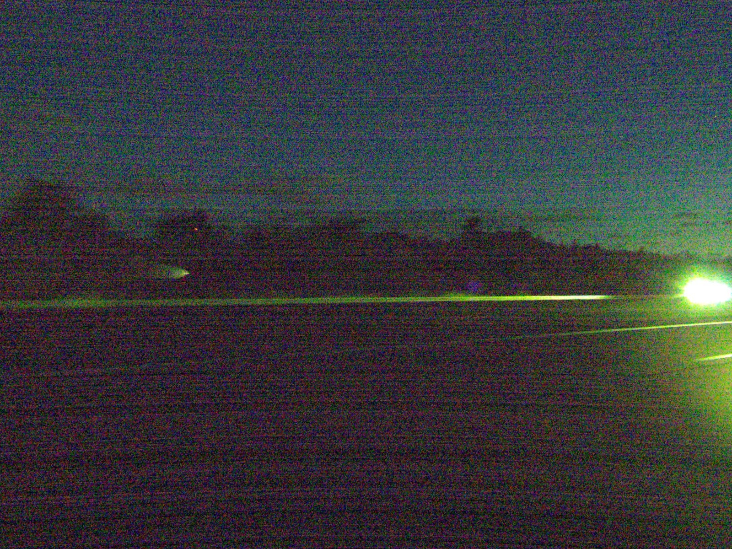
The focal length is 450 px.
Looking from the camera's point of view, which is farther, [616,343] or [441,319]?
[441,319]

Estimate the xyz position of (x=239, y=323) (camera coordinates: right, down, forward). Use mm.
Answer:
(-2829, 1055, 9989)

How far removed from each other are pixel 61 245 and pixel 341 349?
1160 inches

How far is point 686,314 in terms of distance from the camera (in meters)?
20.5

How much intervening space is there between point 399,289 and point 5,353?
32.9m

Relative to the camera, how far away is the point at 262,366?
24.1 ft

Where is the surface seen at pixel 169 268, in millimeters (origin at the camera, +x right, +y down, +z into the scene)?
(-13305, -384, 30155)

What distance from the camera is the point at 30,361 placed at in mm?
7210

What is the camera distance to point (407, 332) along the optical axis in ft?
39.7

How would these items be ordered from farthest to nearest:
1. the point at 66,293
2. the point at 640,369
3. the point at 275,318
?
the point at 66,293 > the point at 275,318 > the point at 640,369

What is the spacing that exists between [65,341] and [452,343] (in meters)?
7.75

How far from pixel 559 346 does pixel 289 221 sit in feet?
93.2

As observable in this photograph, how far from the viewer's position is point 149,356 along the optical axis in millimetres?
7827

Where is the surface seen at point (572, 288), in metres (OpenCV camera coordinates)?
(22.60, 1.55, 50.08)

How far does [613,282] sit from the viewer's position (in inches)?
2244

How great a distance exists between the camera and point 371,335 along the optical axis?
11.4 meters

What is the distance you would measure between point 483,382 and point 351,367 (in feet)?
6.88

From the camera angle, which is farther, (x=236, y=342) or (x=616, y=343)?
(x=616, y=343)

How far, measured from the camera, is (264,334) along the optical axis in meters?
10.2

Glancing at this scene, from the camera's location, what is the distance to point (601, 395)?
228 inches

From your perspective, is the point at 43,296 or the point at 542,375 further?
the point at 43,296

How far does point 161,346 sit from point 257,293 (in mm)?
22818

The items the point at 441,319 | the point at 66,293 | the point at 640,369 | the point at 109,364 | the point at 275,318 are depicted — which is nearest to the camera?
the point at 109,364
